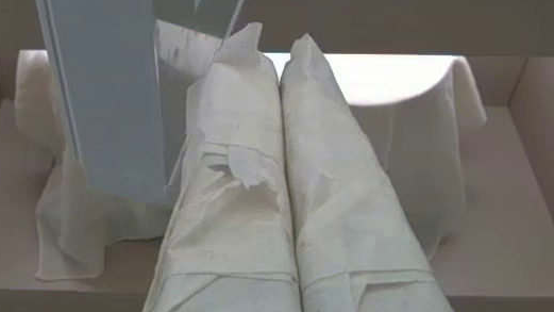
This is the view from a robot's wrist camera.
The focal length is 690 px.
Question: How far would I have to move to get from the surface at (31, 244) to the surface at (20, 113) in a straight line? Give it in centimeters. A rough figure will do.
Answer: 18 centimeters

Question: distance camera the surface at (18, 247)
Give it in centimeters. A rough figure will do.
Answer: 90 centimeters

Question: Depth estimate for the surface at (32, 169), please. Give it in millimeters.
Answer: 986 millimeters

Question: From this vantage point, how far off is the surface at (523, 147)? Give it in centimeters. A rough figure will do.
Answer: 109 centimeters

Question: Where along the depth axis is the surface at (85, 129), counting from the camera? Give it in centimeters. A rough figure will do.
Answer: 29 centimeters

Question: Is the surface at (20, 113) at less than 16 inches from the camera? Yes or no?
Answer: No

